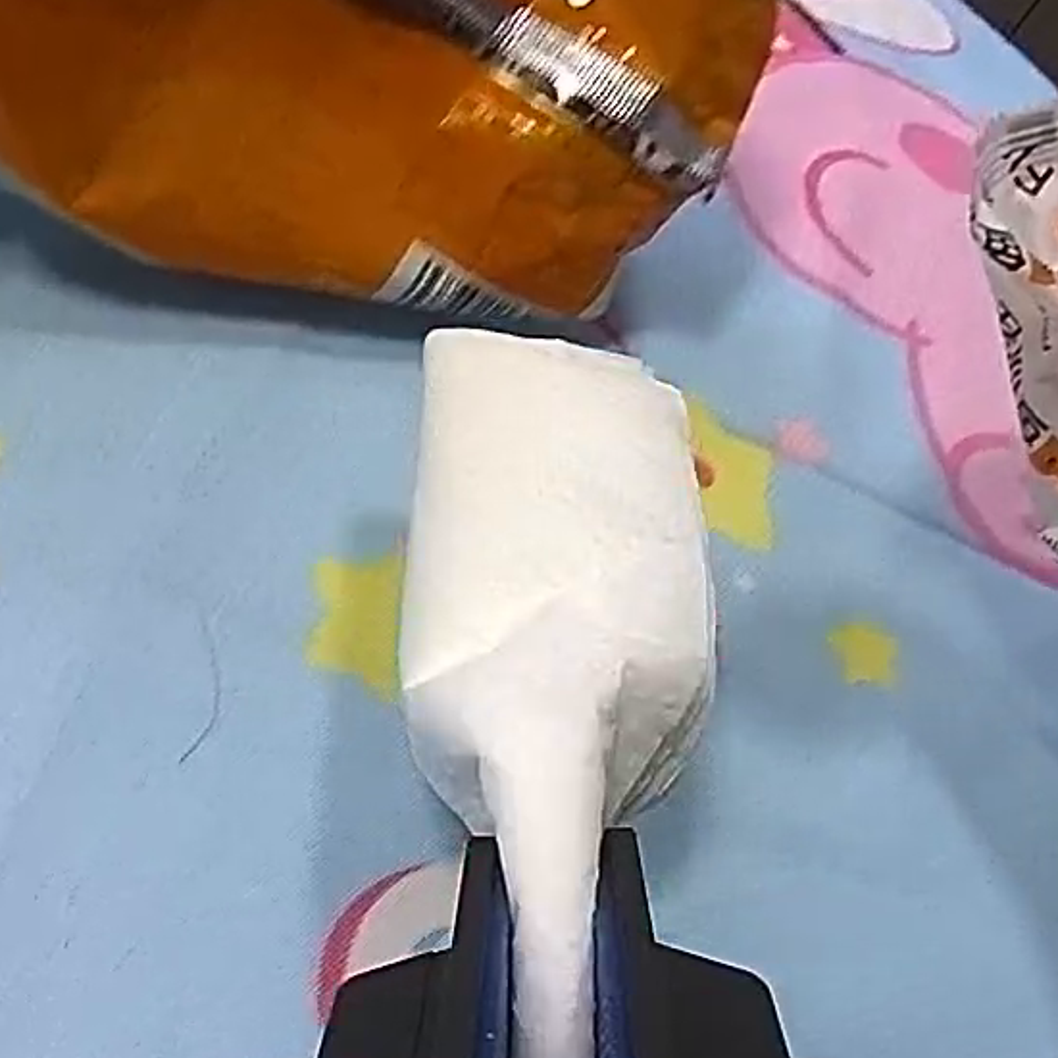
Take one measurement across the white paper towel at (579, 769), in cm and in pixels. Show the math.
Real size ~ 2.9 cm
Edge pixels: (422, 769), (676, 769)
Apparent size = 676 - 422 = 254 px
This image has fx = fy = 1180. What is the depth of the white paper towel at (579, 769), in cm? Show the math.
Depth = focal length * real size / apparent size = 1180 * 2.9 / 254 = 13.5 cm
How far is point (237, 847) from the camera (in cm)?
15.2
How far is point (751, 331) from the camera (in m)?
0.23
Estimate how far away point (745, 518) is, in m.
0.21
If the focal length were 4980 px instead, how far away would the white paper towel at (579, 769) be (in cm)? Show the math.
Depth = focal length * real size / apparent size = 4980 * 2.9 / 254 = 56.9 cm
